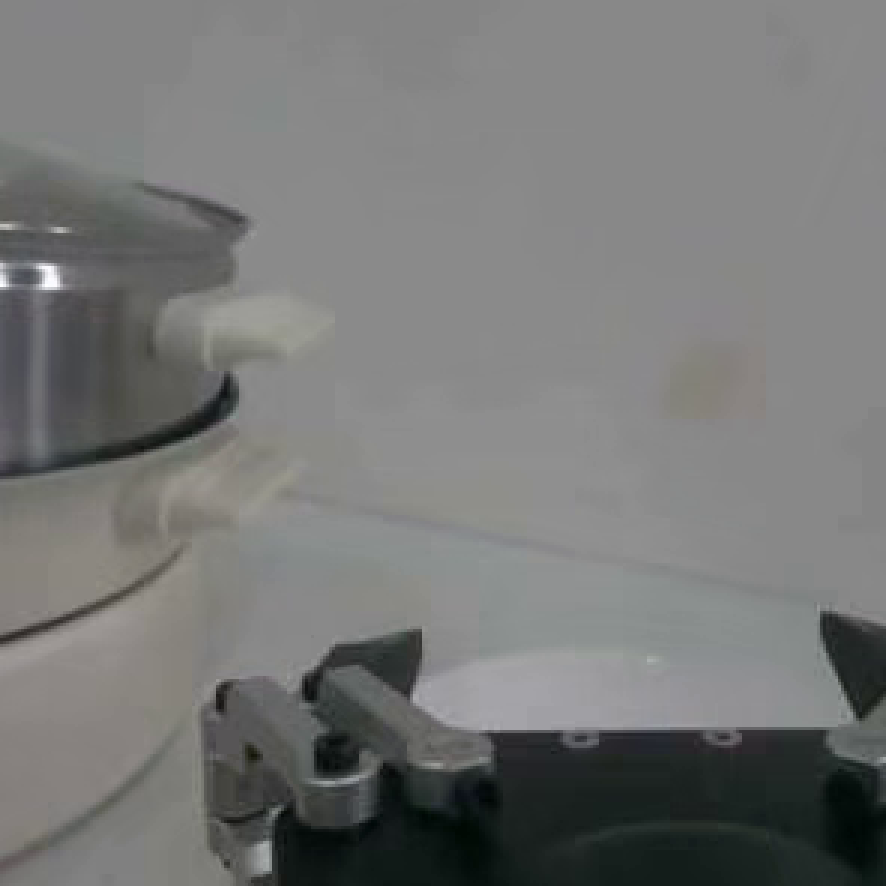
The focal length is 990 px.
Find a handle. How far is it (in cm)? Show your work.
Position in the image: (225, 327)
Edge pixels: (157, 330), (324, 330)
Apparent size = 324 − 157 = 167 px
Real size ≈ 5.7 cm
Depth = focal length × real size ÷ apparent size = 990 × 5.7 ÷ 167 = 33.8 cm
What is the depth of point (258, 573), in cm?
59.5
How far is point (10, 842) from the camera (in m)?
0.34
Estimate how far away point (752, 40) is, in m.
0.64
